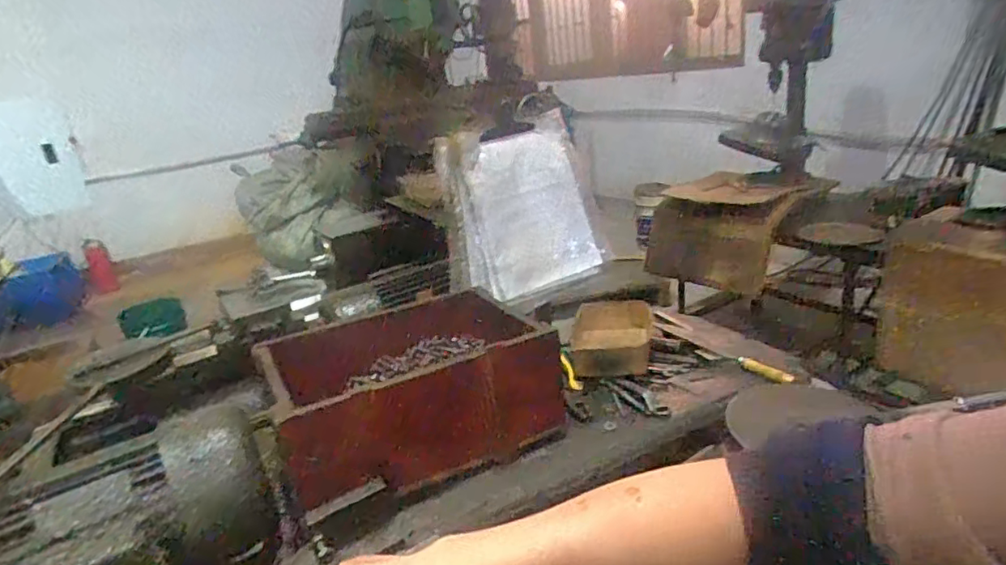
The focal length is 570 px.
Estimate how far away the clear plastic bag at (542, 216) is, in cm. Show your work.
Edge pixels: (498, 138), (545, 288)
Real span ≈ 29.6 cm
Span in pixels = √((545 - 498)² + (288 - 138)²) = 157 px
Depth = focal length · real span / span in pixels = 570 · 29.6 / 157 = 107.5 cm
